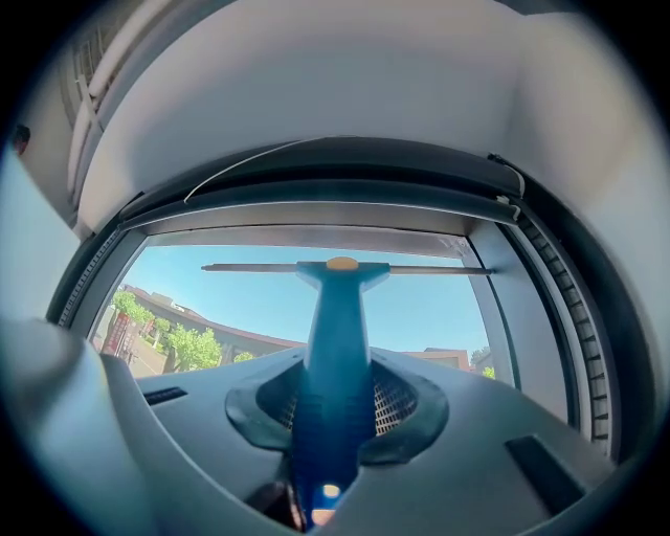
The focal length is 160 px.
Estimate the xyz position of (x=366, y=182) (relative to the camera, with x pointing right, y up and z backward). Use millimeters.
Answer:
(24, 74, -126)

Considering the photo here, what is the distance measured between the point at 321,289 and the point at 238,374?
69mm

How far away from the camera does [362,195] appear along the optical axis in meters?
0.125

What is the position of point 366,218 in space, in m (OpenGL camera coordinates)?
(0.037, 0.068, -0.206)

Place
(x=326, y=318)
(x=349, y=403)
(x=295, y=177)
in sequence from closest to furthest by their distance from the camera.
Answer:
(x=349, y=403) < (x=326, y=318) < (x=295, y=177)

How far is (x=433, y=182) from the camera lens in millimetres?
122

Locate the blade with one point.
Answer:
(262, 268)

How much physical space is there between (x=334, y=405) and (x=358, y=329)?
0.139ft

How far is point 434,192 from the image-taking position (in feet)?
0.391

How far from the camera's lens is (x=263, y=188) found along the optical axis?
135 mm

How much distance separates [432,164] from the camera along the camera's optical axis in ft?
0.402

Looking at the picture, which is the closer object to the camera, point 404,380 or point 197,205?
point 404,380

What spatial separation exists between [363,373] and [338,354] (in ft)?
0.053

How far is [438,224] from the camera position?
192 millimetres

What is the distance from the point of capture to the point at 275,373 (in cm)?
6.6

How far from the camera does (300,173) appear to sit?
137 mm

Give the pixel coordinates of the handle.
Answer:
[335, 356]

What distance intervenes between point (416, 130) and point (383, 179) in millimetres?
121

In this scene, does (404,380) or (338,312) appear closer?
(404,380)
